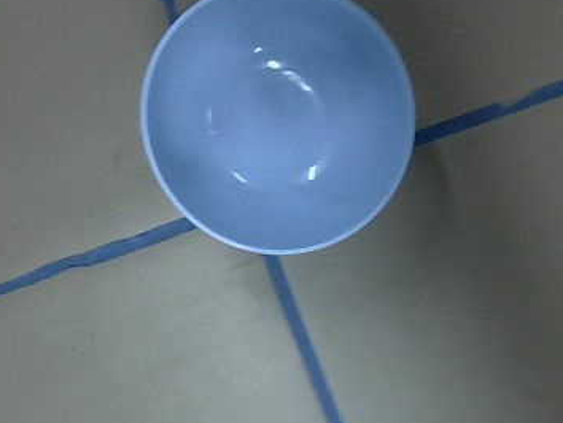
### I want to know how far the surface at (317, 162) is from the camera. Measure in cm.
roughly 47.8 centimeters

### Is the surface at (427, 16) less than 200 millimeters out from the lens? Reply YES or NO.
NO

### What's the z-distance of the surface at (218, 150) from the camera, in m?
roughly 0.473 meters

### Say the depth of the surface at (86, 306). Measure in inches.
roughly 19.5 inches

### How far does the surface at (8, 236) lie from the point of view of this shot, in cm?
roughly 48.7 centimeters

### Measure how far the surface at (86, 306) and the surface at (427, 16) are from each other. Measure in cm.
roughly 29.2 centimeters

